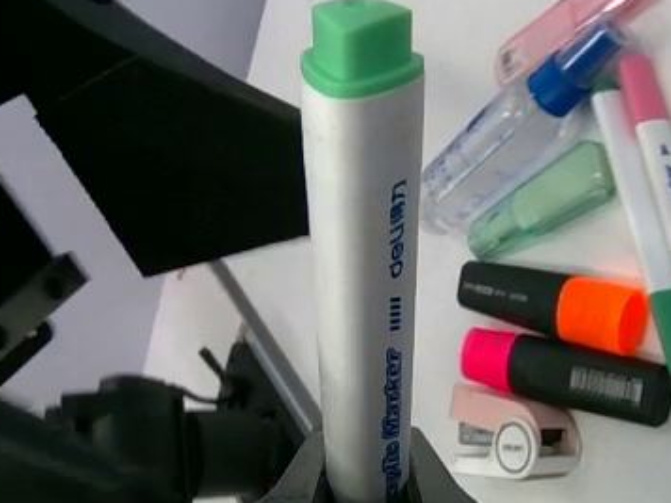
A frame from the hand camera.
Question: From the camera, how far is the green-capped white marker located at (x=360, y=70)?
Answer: 7.0 cm

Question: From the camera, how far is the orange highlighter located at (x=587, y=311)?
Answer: 29.0 cm

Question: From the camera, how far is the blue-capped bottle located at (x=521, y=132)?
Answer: 31.6 cm

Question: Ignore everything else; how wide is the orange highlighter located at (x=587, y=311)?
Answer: 2.6 cm

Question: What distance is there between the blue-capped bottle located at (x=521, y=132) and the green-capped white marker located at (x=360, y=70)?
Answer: 26.1 cm

